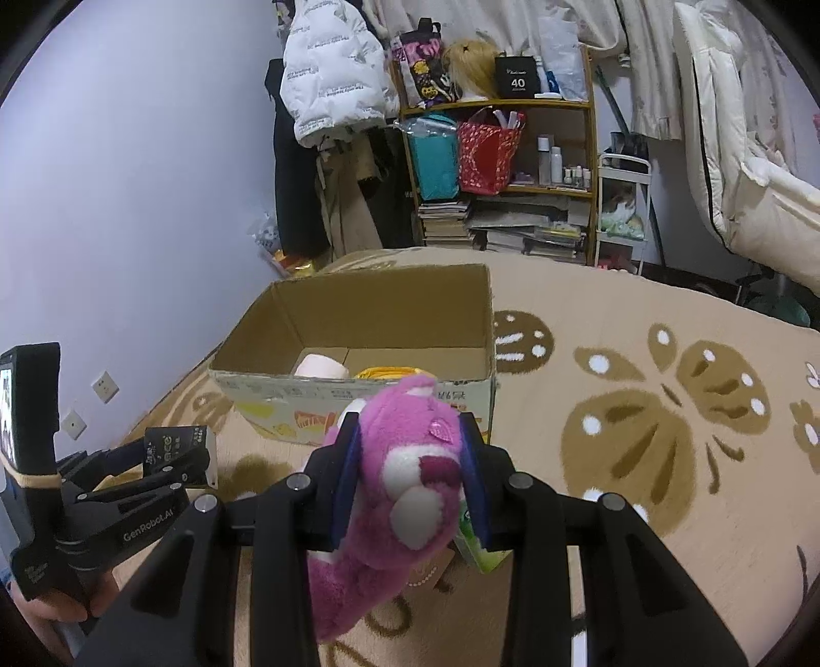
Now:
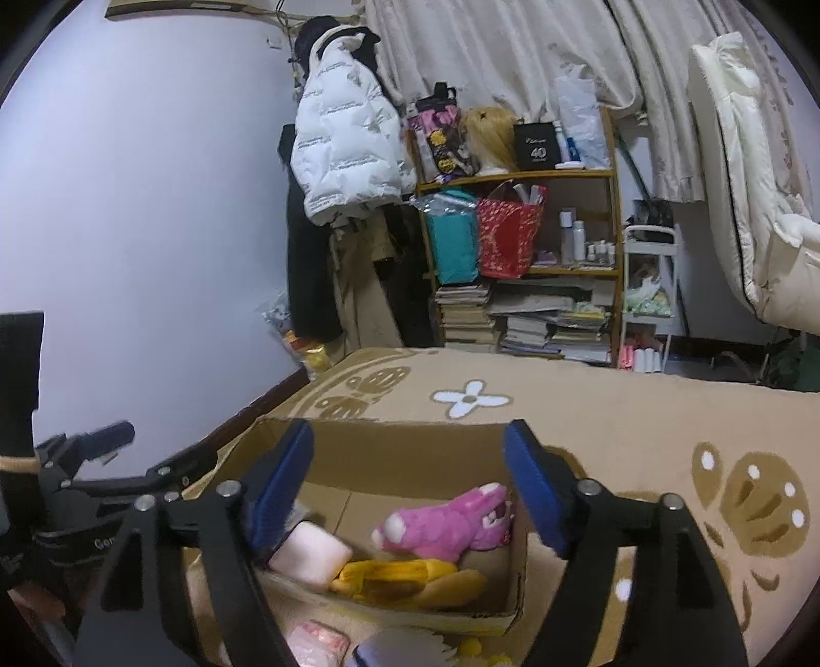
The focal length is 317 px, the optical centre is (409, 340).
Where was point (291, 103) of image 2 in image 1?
[275, 40]
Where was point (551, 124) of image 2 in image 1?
[532, 58]
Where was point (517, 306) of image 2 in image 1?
[496, 221]
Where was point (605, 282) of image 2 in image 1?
[580, 203]
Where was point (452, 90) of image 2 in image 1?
[437, 25]
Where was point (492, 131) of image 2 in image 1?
[474, 63]
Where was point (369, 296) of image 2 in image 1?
[354, 213]
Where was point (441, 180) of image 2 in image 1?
[424, 105]
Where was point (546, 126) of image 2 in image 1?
[527, 60]
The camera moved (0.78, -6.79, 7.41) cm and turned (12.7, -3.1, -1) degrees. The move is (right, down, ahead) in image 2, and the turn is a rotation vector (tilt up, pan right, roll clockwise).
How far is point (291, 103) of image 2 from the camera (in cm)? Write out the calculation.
Match in image 1: (275, 40)
Lens distortion: too large to triangulate
Depth by eye ≈ 112.6 cm
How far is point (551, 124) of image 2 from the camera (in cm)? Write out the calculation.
Match in image 1: (532, 58)
Lens distortion: too large to triangulate
Depth by eye ≈ 77.0 cm
